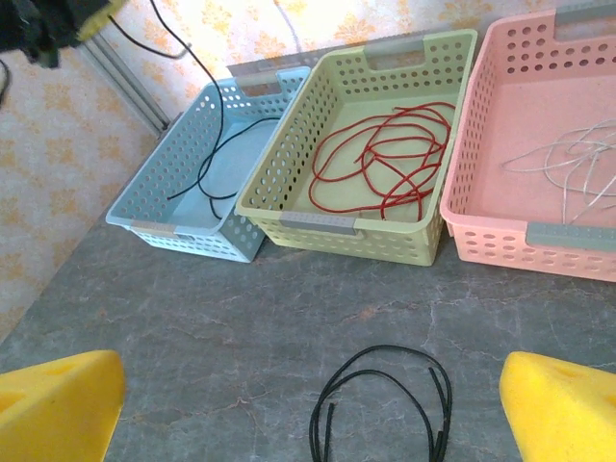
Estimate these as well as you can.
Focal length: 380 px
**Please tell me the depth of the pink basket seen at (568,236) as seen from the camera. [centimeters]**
about 25.5 centimeters

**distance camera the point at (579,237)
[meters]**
about 0.252 meters

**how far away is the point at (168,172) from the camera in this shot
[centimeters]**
about 57.2 centimeters

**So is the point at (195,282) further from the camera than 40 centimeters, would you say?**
yes

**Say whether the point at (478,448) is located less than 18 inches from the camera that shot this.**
yes

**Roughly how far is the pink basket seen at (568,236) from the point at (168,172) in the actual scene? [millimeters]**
about 513 millimeters

